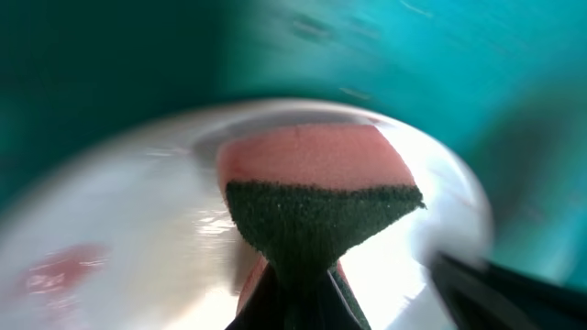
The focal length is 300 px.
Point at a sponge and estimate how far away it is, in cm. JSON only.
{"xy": [316, 182], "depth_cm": 7.9}
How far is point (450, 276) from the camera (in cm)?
13.6
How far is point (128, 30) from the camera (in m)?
0.074
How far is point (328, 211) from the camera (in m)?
0.077
